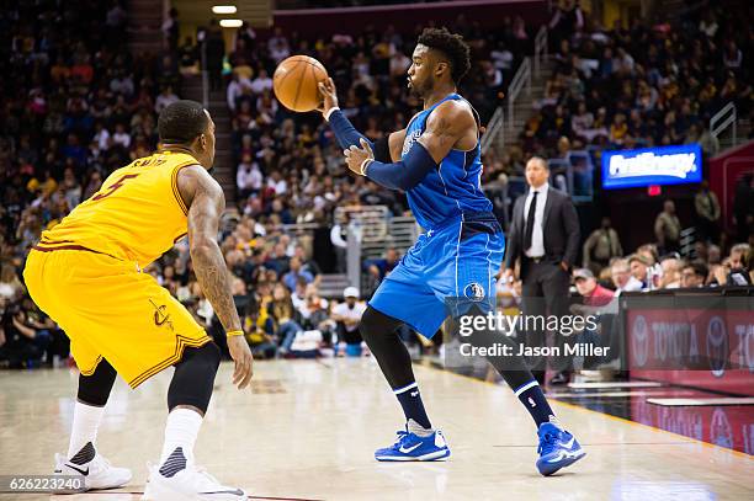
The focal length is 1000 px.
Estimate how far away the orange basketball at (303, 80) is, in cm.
507.8
